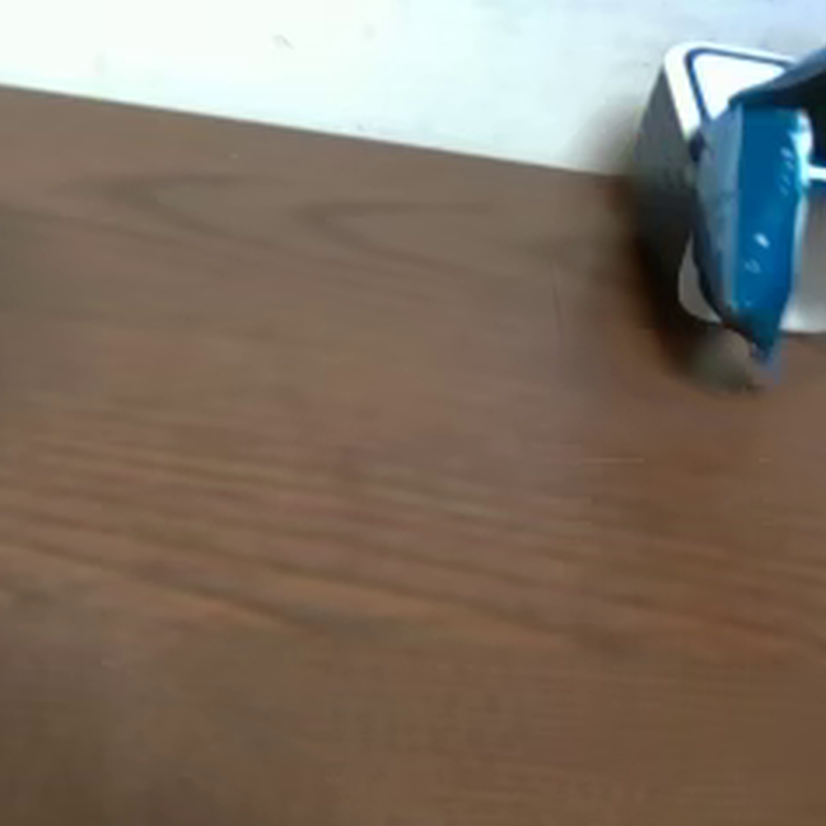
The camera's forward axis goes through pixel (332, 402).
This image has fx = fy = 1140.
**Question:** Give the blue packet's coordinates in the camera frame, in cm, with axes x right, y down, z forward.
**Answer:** (15.6, -9.6, 41.9)

